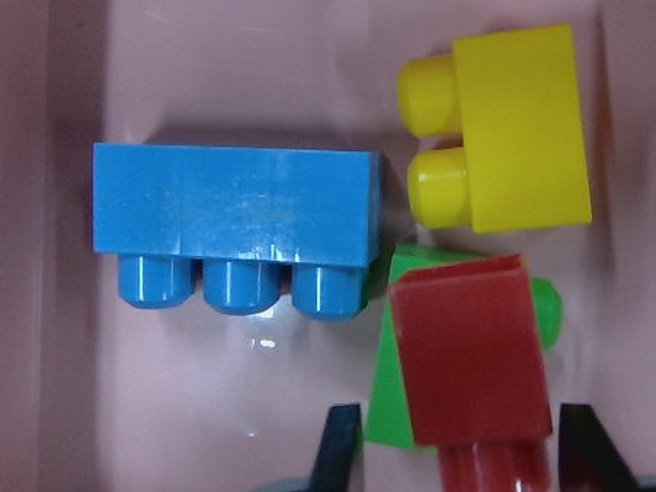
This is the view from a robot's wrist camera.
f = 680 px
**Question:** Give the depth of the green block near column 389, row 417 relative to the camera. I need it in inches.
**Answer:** 8.8

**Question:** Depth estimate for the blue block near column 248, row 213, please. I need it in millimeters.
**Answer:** 224

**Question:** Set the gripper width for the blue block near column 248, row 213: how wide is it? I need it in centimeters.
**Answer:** 5.6

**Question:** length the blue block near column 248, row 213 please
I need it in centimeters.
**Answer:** 9.6

